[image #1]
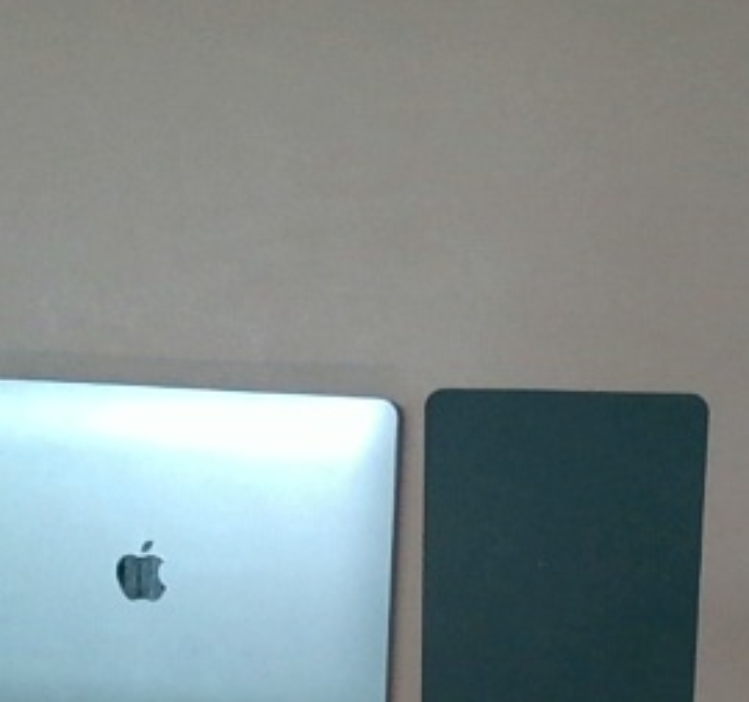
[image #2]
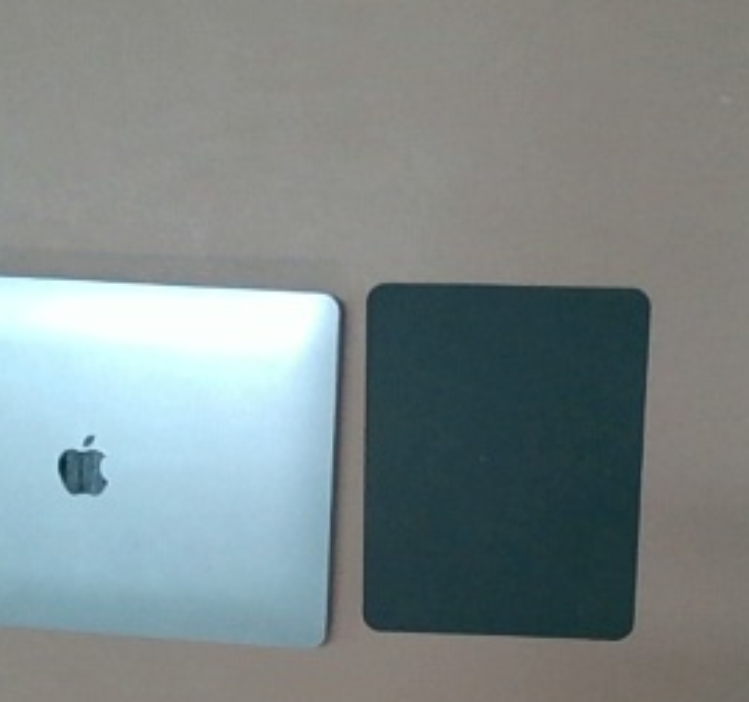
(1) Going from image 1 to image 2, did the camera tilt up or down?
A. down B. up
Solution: A
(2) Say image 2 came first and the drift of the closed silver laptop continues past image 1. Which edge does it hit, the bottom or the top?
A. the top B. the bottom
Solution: B
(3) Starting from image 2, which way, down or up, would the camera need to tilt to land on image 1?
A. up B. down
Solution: A
